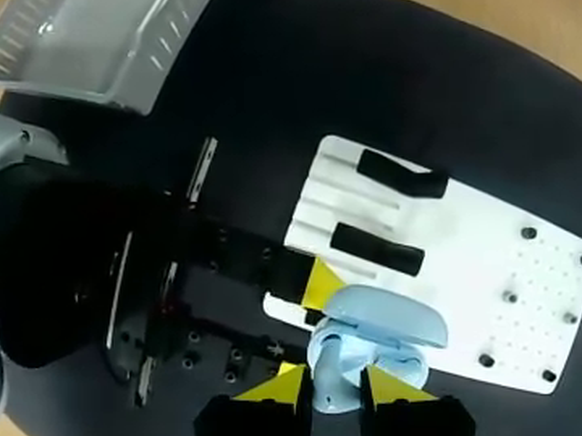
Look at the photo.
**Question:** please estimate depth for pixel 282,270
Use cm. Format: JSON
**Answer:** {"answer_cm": 13.5}

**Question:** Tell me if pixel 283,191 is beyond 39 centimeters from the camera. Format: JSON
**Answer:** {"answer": false}

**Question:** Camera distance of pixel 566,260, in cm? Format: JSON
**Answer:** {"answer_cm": 24.4}

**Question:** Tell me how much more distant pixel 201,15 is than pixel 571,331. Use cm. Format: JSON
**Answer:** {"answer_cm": 8.6}

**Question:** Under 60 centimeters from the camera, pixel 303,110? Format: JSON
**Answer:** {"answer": true}

